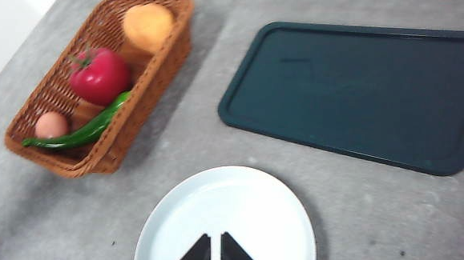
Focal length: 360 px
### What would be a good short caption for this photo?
Basket of food beside a plate and tray

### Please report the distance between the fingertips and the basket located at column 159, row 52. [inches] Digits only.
14.7

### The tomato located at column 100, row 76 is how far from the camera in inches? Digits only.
18.8

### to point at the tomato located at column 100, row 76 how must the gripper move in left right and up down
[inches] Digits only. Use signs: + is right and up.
-5.9, +0.0

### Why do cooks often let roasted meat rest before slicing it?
Resting helps the meat hold on to its juices, so less runs out when it is cut.

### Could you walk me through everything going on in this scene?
A brown wicker basket on a mottled grey surface holds a red tomato, a long green pepper, a round yellow-orange item and a small brownish egg-like object. Nearby are an empty dark rectangular tray and a plain white round plate. Dark tips, probably part of a gripper, poke in at the bottom edge over the plate.

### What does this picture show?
It shows a wicker basket of food items, a dark rectangular tray and a white plate set out on a grey surface, seen from above.

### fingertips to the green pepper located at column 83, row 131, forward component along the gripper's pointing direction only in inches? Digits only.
13.5

